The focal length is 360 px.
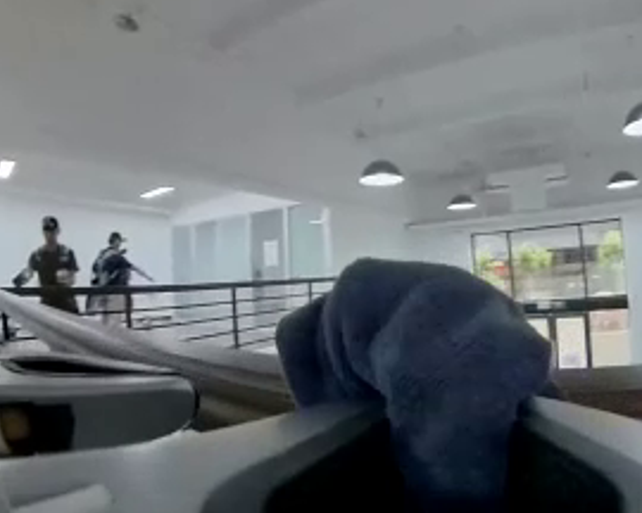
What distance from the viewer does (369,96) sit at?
15.351 ft

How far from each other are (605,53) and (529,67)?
981 mm

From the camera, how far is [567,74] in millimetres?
3466

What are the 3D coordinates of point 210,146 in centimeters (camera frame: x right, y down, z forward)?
(-134.6, -126.3, 429.4)

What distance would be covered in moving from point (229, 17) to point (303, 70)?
124.0 centimetres

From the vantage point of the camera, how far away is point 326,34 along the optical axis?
3.65 m

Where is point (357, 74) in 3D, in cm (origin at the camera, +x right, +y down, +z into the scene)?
(36.8, -232.3, 430.3)

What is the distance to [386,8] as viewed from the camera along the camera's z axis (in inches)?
122.33

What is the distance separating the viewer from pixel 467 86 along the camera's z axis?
13.810ft

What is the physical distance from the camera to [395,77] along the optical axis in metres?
4.14

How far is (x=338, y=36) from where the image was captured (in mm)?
3664

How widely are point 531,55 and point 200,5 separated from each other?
369.5cm

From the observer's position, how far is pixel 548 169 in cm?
520.0

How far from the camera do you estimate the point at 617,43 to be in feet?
8.74

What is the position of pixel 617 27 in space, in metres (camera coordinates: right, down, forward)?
(2.972, -2.483, 2.446)

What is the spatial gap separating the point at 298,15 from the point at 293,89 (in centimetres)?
149.7
